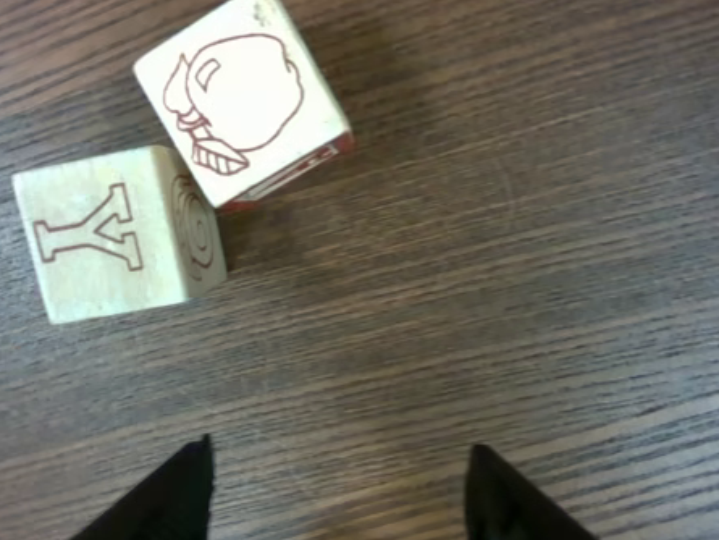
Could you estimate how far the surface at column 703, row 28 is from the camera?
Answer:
5 inches
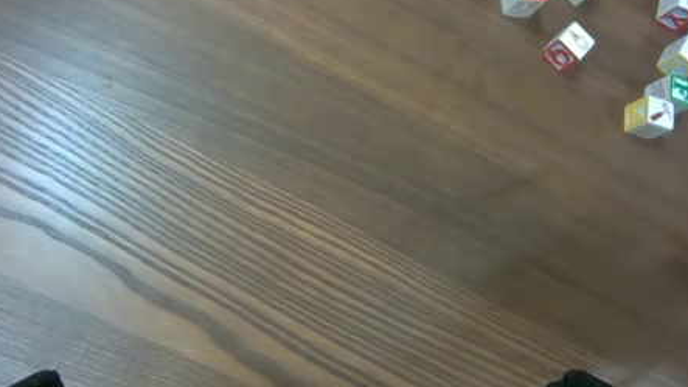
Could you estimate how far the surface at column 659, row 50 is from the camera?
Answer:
22 inches
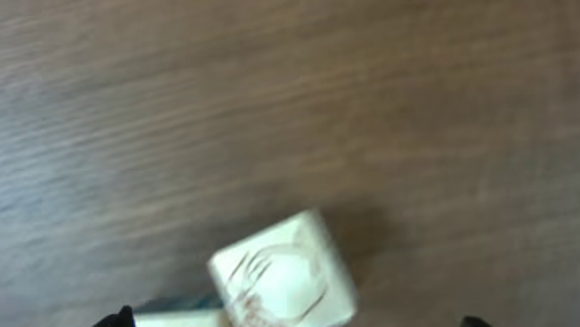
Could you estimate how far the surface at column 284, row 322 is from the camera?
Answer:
5 inches
